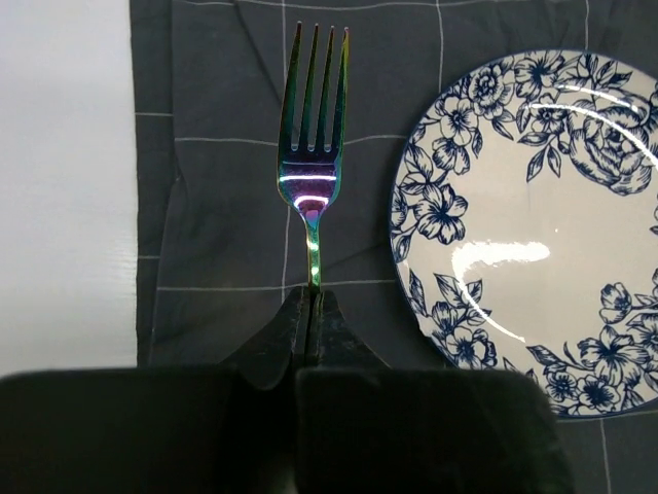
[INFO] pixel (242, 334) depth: 22.9 centimetres
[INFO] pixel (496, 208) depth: 24.4 centimetres
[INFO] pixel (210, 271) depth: 23.0 centimetres
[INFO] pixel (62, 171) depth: 23.5 centimetres
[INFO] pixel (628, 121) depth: 25.2 centimetres
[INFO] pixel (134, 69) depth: 24.4 centimetres
